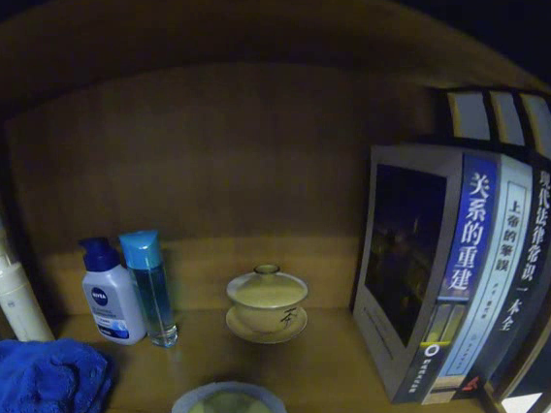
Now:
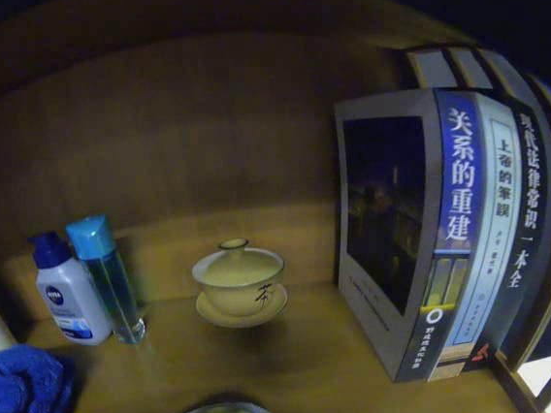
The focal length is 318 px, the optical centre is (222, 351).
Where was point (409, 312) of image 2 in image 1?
[411, 345]
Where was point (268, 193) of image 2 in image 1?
[302, 224]
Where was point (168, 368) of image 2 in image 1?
[197, 373]
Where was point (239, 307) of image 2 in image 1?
[264, 325]
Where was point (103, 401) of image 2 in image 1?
[135, 396]
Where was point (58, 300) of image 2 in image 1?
[102, 301]
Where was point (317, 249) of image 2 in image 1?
[339, 278]
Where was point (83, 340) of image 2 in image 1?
[120, 339]
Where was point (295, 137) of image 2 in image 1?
[333, 175]
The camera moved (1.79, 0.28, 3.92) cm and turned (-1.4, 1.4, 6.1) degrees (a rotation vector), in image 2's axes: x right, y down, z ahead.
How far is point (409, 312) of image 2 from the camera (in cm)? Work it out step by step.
Match in image 1: (411, 345)
Lens distortion: too large to triangulate
Depth by eye ≈ 18.8 cm
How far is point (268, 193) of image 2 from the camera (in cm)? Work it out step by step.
Match in image 1: (302, 224)
Lens distortion: too large to triangulate
Depth by eye ≈ 28.0 cm
